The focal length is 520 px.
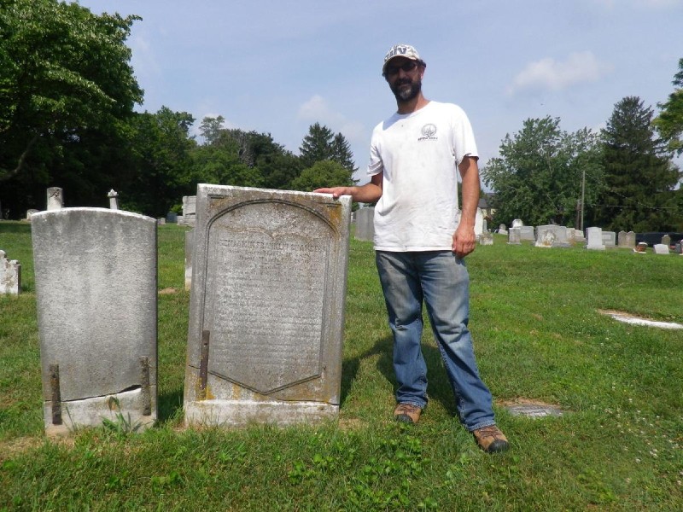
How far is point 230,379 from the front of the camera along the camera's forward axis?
3.25 metres

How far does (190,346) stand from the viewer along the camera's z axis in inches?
126

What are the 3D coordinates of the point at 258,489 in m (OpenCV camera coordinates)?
(-0.40, 1.12, 2.49)

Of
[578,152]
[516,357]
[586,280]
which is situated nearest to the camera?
[516,357]

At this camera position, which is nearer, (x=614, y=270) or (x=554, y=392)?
(x=554, y=392)

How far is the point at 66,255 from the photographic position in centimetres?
288

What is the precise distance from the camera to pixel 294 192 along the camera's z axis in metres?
3.23

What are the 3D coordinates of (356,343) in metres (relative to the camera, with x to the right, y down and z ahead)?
(0.15, 0.86, 5.11)

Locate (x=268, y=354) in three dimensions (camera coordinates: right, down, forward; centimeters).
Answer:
(-46, 62, 328)

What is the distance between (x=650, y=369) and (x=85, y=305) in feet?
14.5

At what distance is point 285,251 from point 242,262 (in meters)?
0.28

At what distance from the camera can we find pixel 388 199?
3271mm

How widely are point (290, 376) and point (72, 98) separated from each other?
22.5 meters

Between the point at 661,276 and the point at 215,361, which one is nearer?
the point at 215,361

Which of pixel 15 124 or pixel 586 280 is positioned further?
pixel 15 124

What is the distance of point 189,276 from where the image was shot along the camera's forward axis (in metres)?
8.05

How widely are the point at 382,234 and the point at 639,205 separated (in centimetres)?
5098

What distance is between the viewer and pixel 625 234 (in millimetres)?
30609

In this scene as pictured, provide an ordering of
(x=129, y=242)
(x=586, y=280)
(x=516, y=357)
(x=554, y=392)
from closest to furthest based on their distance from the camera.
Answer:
(x=129, y=242) → (x=554, y=392) → (x=516, y=357) → (x=586, y=280)

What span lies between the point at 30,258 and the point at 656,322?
11.8m

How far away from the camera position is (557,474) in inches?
105

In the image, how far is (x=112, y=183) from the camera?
41.8 meters

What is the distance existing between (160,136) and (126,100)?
18.9 metres
